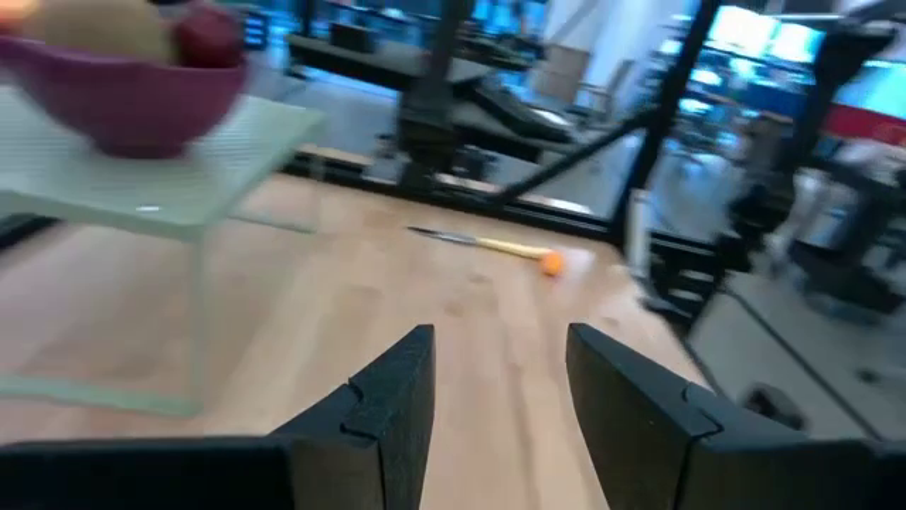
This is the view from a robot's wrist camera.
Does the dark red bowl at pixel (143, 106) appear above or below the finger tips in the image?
above
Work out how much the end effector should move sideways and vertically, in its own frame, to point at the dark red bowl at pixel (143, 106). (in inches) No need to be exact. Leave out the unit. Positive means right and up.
(-8, 2)
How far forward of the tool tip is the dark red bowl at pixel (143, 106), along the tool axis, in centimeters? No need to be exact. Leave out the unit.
19
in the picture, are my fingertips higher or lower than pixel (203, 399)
higher
